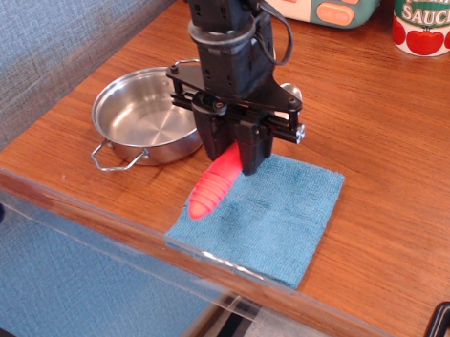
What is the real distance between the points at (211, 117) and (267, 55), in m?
0.056
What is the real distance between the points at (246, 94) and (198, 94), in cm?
4.1
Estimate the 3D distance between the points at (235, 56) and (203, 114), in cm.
5.7
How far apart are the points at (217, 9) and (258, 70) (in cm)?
5.7
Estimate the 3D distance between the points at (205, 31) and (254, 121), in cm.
6.6
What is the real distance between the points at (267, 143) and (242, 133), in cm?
3.5
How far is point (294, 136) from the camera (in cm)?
36.9
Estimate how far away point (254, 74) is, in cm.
37.1
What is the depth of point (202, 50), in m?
0.353
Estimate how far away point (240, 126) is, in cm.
37.4
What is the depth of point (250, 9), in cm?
33.5
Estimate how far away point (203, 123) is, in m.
0.391
